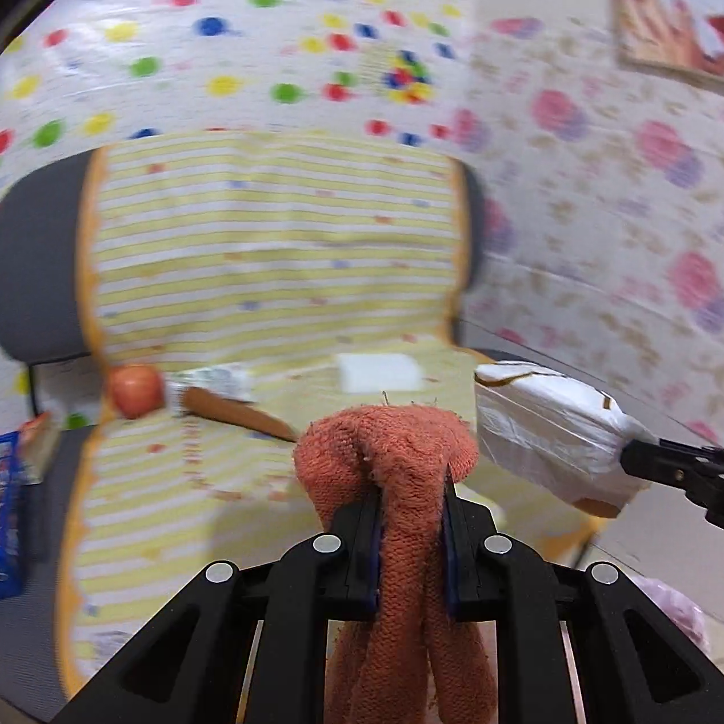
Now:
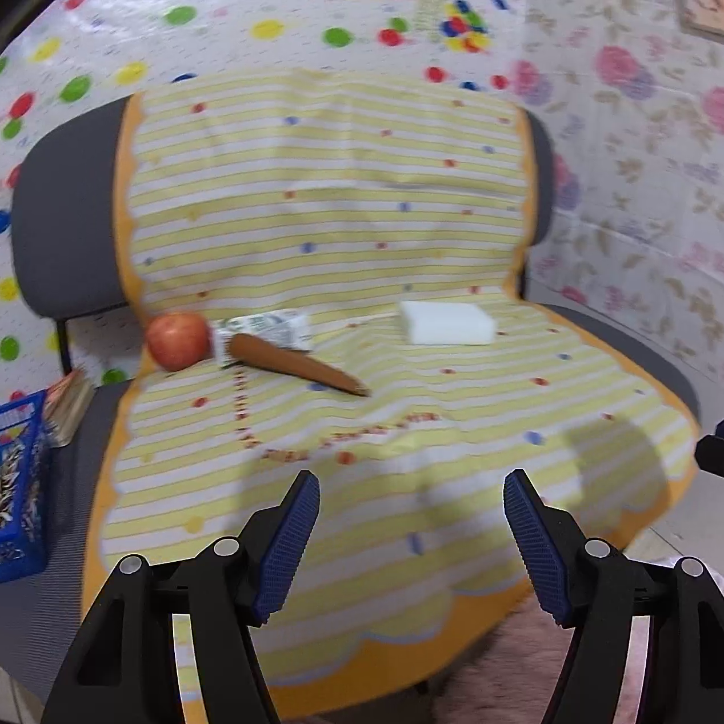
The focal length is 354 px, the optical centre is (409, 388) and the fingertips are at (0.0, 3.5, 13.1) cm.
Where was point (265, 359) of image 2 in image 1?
[213, 410]
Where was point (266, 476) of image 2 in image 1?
[213, 513]
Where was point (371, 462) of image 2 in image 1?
[302, 499]
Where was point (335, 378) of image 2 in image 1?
[274, 427]
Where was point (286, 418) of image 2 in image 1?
[232, 463]
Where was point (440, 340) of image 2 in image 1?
[373, 389]
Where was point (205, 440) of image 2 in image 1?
[161, 482]
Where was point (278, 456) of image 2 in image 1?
[225, 496]
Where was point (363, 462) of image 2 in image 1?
[295, 499]
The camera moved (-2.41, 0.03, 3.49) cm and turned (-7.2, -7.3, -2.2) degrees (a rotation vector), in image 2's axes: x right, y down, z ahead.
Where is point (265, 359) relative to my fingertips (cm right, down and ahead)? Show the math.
In image 1: (213, 410)
Lens distortion: too large to triangulate
Depth: about 30.1 cm
Right of the camera: about -13.0 cm
Down from the camera: about -2.6 cm
Offset = (right, down, depth) - fingertips = (-13.0, -2.6, 30.1) - (0.0, 3.5, 13.1) = (-13.0, -6.1, 17.0) cm
Between the fingers? no
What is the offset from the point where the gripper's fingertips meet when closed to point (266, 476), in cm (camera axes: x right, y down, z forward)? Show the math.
In image 1: (213, 513)
Lens distortion: too large to triangulate
Depth: about 21.5 cm
Right of the camera: about -9.5 cm
Down from the camera: about 5.8 cm
Offset = (right, down, depth) - fingertips = (-9.5, 5.8, 21.5) - (0.0, 3.5, 13.1) = (-9.5, 2.3, 8.4) cm
Between the fingers? no
